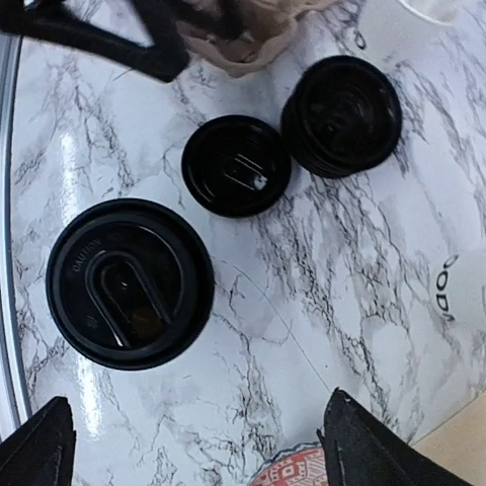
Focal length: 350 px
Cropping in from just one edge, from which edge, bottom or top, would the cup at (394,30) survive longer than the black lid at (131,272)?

Bottom

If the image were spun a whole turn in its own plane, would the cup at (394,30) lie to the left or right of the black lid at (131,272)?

Right

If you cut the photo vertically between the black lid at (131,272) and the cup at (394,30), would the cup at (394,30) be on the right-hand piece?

Yes

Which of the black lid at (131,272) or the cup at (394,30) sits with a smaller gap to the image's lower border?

The black lid

